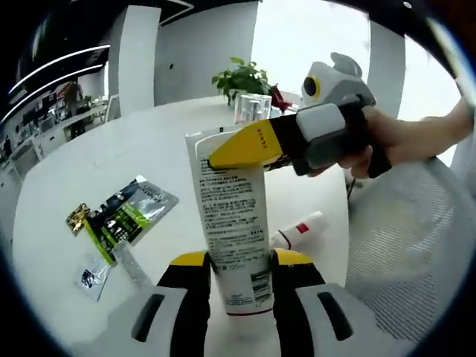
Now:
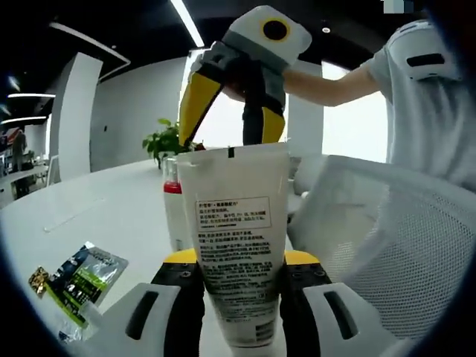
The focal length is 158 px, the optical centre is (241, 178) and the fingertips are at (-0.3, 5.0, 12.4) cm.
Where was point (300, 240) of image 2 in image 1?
[358, 214]
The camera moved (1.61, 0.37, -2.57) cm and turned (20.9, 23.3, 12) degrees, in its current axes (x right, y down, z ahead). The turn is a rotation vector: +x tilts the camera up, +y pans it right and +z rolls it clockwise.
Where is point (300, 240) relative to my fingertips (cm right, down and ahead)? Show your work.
Match in image 1: (358, 214)
Lens distortion: too large to triangulate
Depth ≈ 28.8 cm
Right of the camera ≈ 12.0 cm
Down from the camera ≈ 12.7 cm
From the fingertips = (right, down, depth) − fingertips = (12.0, 12.7, 28.8) − (-0.3, 5.0, 12.4) = (12.3, 7.7, 16.4) cm
Would closing now pinch that exact spot? no
